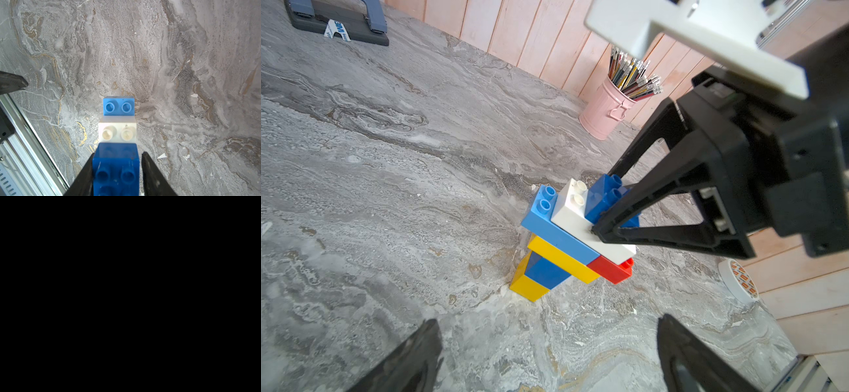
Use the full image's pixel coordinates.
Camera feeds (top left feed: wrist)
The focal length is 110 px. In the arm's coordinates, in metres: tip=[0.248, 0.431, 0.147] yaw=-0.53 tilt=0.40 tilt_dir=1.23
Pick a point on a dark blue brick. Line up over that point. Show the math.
Dark blue brick: at (116, 169)
Going straight down, the gripper lands at: (121, 159)
Gap right in the picture ≈ -0.002 m
Gap up in the picture ≈ 0.006 m (as if seen from straight overhead; perspective puts the point's pixel below the landing spot)
Picture right, in the arm's axes = (cos(yaw), sin(yaw)) = (cos(-0.53), sin(-0.53)) = (0.863, -0.506)
Picture up, in the arm's axes = (-sin(yaw), cos(yaw)) = (0.506, 0.863)
Move = gap right × picture right + gap up × picture up = -0.002 × (0.863, -0.506) + 0.006 × (0.506, 0.863) = (0.001, 0.006) m
Goal = tip + move = (0.248, 0.431) + (0.001, 0.006) = (0.249, 0.437) m
Distance to move = √(0.001² + 0.006²) = 0.006 m
Lined up to begin with (within 0.02 m)? 0.006 < 0.02, so yes
